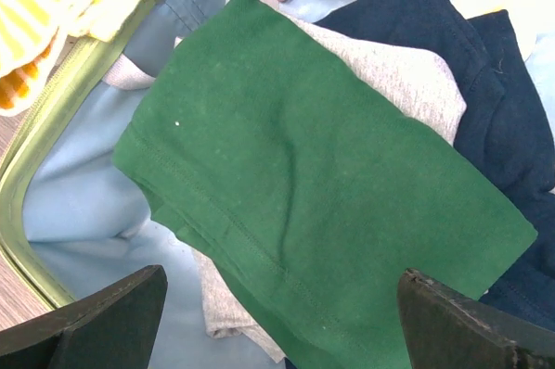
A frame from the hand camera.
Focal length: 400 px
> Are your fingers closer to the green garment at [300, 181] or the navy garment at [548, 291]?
green garment
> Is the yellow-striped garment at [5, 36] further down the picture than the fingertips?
No
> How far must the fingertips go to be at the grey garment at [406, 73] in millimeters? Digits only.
195
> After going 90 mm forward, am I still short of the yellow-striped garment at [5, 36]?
Yes
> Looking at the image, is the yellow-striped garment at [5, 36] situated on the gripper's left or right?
left
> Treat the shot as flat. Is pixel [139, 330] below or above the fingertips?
Below
